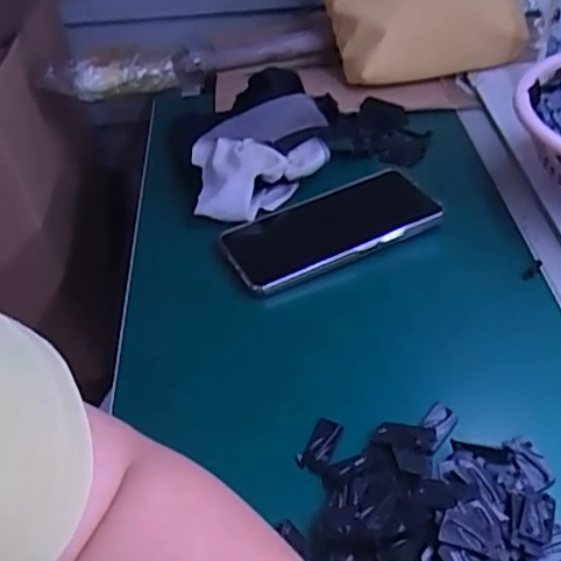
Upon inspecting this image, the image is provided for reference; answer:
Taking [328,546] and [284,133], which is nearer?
[328,546]

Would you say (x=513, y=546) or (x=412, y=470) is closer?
(x=513, y=546)

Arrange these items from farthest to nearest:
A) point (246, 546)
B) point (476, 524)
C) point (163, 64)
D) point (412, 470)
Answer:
1. point (163, 64)
2. point (412, 470)
3. point (476, 524)
4. point (246, 546)

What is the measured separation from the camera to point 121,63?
725 millimetres

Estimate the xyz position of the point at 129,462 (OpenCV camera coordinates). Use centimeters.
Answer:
(-6.6, 8.0, 29.8)

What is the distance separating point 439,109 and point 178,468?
465 mm

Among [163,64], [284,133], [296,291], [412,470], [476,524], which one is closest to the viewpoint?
[476,524]

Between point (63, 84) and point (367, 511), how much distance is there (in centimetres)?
58.2

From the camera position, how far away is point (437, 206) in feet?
1.68

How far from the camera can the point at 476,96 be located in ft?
2.19

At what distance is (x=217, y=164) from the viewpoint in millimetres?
550

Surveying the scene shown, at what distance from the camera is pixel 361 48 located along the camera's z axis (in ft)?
2.23

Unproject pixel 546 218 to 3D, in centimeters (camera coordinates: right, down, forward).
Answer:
(21.0, -4.9, 53.6)

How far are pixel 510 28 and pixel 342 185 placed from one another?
0.25 meters

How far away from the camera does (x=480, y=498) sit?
337 mm

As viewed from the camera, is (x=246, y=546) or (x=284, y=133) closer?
(x=246, y=546)

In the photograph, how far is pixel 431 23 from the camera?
649 mm

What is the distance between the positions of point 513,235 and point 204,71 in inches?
16.37

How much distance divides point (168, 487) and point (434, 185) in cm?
35.4

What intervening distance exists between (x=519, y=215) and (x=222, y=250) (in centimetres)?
23.2

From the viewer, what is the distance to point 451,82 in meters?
0.68

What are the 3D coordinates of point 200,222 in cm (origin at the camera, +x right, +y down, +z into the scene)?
(-6.2, -4.5, 54.2)

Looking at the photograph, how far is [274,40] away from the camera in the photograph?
763 mm
